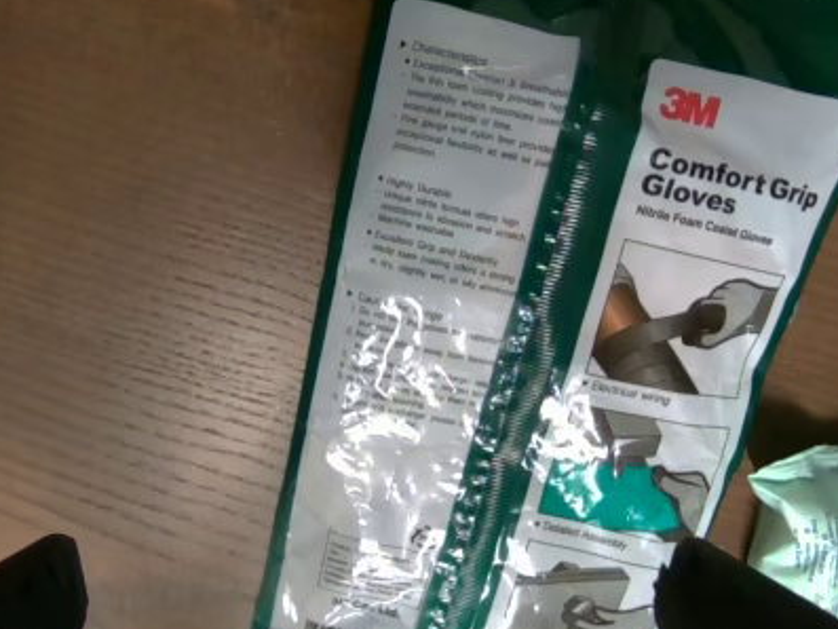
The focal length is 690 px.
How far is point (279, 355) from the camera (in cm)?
21.6
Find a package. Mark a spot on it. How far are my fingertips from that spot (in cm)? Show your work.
Where the fingertips would meet: pixel (359, 575), depth ~ 9.5 cm
Package: pixel (621, 102), depth ~ 17.7 cm
Forward = object depth - fingertip depth = 17.7 - 9.5 = 8.2 cm
Right of the fingertips ~ 6.7 cm
Down from the fingertips ~ -9.3 cm
Total distance = sqrt(forward**2 + right**2 + down**2) = sqrt(8.2**2 + 6.7**2 + (-9.3)**2) = 14.1 cm
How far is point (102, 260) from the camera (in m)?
0.21
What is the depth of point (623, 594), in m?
0.21
